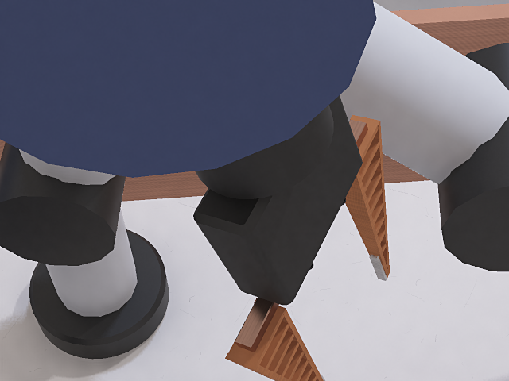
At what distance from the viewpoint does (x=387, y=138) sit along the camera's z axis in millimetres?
501

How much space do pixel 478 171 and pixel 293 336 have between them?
159 millimetres

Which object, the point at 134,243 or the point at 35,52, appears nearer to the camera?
the point at 35,52

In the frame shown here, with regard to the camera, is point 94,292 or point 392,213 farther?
point 392,213

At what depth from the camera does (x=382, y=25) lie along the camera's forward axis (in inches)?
19.23

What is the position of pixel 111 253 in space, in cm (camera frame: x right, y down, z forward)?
(-11.5, 5.1, 72.7)

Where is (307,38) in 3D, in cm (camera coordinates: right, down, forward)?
(1.3, -3.8, 22.3)

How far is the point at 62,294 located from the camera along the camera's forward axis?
77.0 cm

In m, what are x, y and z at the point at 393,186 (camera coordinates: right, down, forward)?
(0.140, -0.004, 0.906)

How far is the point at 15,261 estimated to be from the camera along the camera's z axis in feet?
2.83

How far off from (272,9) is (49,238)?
1.555ft

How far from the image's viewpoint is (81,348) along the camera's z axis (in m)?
0.78

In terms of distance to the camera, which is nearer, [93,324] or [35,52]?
[35,52]

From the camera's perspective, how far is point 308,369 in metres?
0.42

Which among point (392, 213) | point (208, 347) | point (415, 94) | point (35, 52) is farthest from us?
point (392, 213)

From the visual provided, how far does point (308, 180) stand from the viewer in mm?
356

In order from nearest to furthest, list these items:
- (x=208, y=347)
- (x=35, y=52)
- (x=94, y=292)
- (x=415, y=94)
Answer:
(x=35, y=52), (x=415, y=94), (x=94, y=292), (x=208, y=347)

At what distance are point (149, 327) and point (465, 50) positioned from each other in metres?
0.43

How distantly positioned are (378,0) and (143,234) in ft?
5.52

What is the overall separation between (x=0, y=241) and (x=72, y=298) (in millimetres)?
122

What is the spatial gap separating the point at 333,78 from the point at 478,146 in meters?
0.28

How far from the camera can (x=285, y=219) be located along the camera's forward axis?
345mm

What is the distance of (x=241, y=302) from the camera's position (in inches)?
32.77
